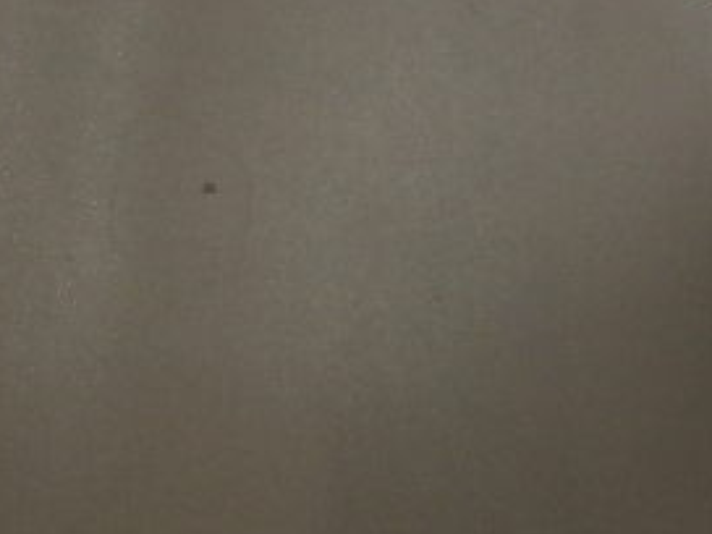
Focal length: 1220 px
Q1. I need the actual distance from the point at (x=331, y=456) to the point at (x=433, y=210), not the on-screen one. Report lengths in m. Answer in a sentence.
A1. A straight line from the point at (x=331, y=456) to the point at (x=433, y=210) would be 0.08 metres long.

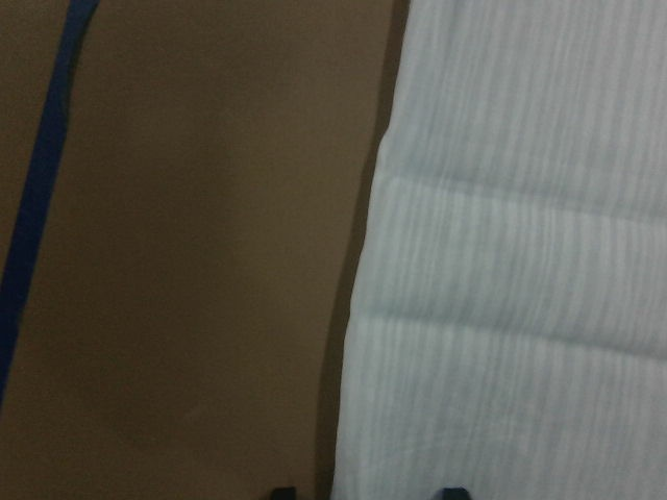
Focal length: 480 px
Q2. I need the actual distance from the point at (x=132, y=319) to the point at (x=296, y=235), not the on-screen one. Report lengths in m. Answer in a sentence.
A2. A straight line from the point at (x=132, y=319) to the point at (x=296, y=235) would be 0.06 metres long.

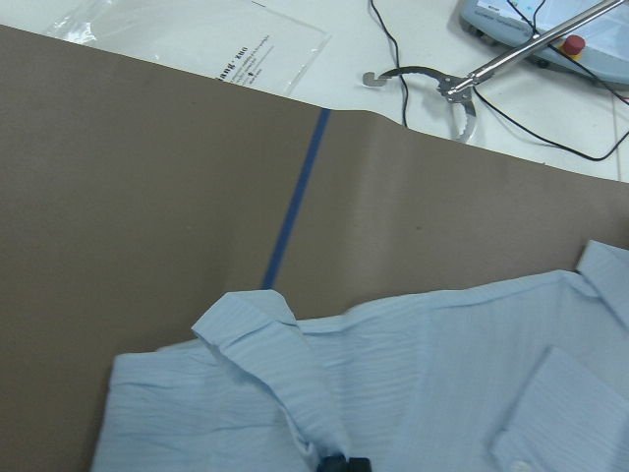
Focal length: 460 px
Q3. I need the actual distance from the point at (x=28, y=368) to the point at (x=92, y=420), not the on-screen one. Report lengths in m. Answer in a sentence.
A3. A straight line from the point at (x=28, y=368) to the point at (x=92, y=420) would be 0.06 metres long.

